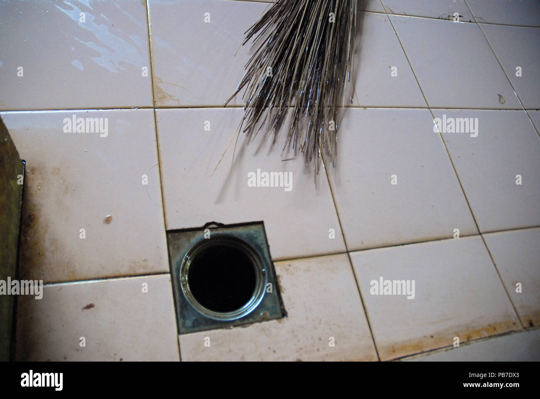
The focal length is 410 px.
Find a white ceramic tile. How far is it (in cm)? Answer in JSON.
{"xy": [304, 322], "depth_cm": 40.4}
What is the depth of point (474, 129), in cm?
55.8
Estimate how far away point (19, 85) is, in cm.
44.2
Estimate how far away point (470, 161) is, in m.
0.53
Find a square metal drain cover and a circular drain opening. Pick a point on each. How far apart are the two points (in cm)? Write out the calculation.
Square metal drain cover: at (223, 276), depth ≈ 45.7 cm
Circular drain opening: at (223, 277), depth ≈ 45.7 cm
Offset across the image ≈ 0.1 cm
Depth offset = 45.7 - 45.7 = 0.0 cm
Distance = √(offset across the image² + depth offset²) = √(0.1² + 0.0²) = 0.1 cm
